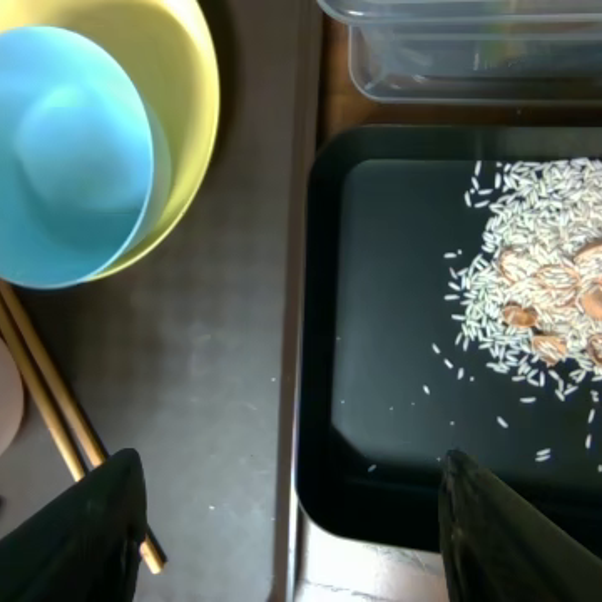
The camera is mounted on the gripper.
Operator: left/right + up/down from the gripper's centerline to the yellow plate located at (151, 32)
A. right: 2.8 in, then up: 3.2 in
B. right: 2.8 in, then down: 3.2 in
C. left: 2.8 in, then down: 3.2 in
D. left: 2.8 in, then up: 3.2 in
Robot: D
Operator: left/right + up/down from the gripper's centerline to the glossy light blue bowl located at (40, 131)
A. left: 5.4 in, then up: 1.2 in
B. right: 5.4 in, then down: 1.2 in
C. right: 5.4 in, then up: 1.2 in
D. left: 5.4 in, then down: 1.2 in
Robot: A
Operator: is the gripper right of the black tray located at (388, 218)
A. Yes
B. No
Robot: B
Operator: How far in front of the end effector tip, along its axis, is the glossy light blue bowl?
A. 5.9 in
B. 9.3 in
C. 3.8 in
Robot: B
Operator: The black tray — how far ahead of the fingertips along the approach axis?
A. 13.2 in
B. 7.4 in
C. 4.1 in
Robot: B
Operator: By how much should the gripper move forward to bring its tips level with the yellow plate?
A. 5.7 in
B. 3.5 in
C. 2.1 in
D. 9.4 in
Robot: D
